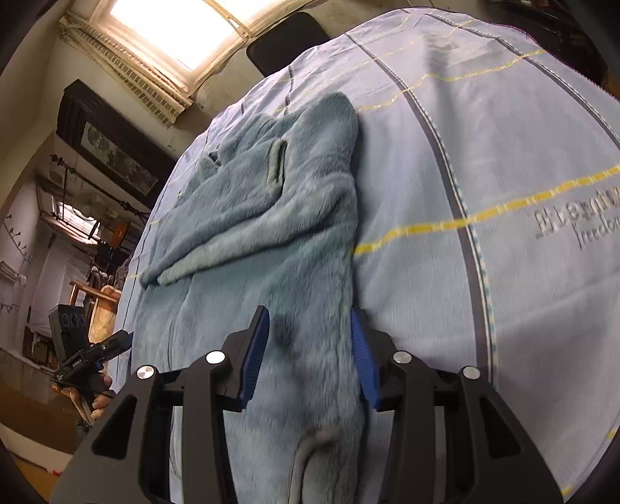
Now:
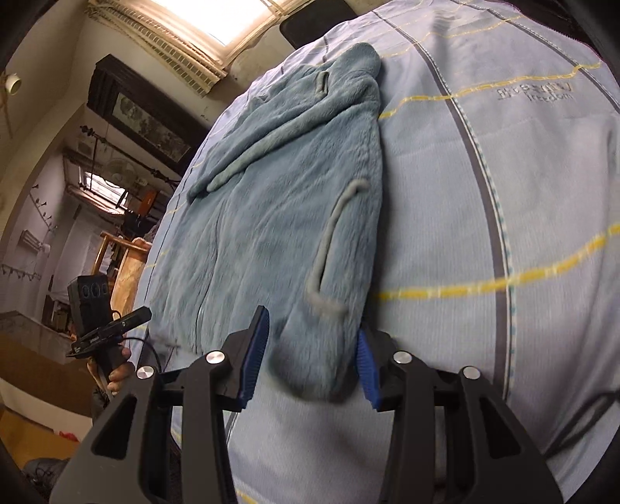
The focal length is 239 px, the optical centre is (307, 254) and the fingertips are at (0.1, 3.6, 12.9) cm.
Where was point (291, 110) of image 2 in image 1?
[236, 209]
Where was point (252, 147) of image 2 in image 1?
[195, 253]
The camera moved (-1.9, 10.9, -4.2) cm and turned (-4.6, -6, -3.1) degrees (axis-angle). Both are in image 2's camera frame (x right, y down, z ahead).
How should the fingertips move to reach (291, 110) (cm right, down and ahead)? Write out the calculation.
In image 1: (236, 209)
Lens distortion: too large to triangulate
Estimated depth ~ 23.6 cm
Right of the camera ~ -1.9 cm
Down from the camera ~ -16.4 cm
Offset = (right, down, depth) - fingertips = (-1.9, -16.4, 23.6) - (0.1, 3.6, 12.9) = (-2.0, -20.0, 10.7) cm
Is that point where the fingertips would close? no
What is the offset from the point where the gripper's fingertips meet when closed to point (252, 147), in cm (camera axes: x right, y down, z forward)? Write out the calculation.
In image 1: (195, 253)
Lens distortion: too large to triangulate
Estimated depth ~ 27.1 cm
Right of the camera ~ -6.9 cm
Down from the camera ~ -13.3 cm
Offset = (right, down, depth) - fingertips = (-6.9, -13.3, 27.1) - (0.1, 3.6, 12.9) = (-7.0, -16.9, 14.2) cm
Is that point where the fingertips would close? no
